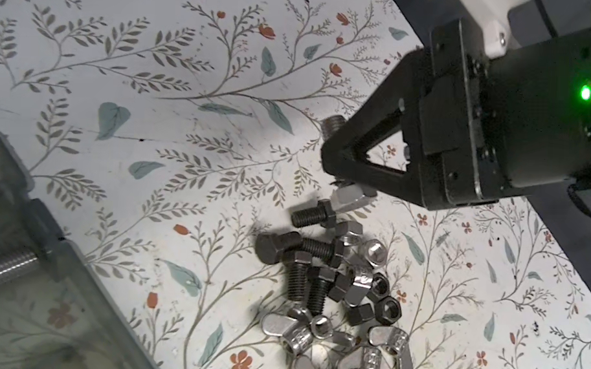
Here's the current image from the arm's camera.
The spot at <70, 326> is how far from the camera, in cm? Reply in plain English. In this image, the depth of the spot at <70, 326> is roughly 27.4 centimeters.
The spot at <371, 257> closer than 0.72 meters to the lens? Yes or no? yes
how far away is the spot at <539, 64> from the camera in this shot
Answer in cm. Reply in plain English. Looking through the camera, the spot at <539, 64> is about 16.9 centimeters away.
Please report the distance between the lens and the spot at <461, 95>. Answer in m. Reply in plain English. Along the camera's viewing axis, the spot at <461, 95> is 0.172 meters out.
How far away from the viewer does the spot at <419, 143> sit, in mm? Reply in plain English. From the lens, the spot at <419, 143> is about 192 millimeters away.
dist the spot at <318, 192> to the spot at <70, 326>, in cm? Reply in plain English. Going straight from the spot at <318, 192> to the spot at <70, 326> covers 20.1 centimeters.
